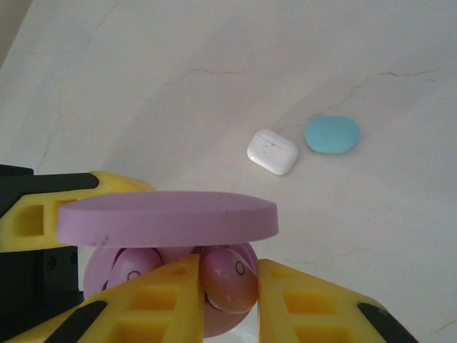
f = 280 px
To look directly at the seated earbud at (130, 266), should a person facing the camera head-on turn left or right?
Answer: right
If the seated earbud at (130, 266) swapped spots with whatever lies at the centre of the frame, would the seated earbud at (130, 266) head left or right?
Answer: right
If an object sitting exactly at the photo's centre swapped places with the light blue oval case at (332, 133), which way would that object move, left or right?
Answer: right
